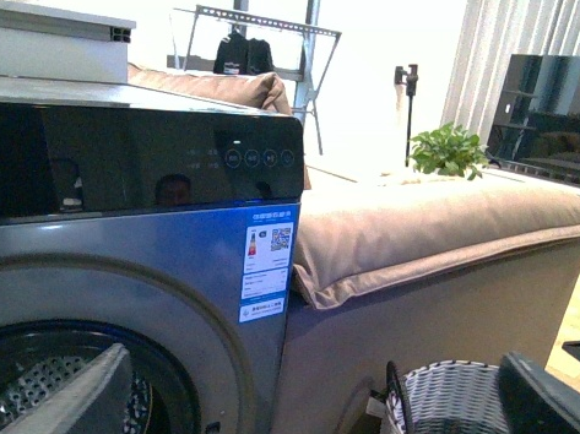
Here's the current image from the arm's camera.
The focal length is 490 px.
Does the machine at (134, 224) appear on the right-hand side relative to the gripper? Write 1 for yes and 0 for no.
0
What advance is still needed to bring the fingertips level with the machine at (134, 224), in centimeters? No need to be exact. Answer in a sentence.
The approach depth from the fingertips to the machine at (134, 224) is about 30 cm.
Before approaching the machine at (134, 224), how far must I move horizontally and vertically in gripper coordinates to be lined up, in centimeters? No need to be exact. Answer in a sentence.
The in-plane displacement from the gripper axis to the machine at (134, 224) amounts to 12 cm left and 11 cm down.
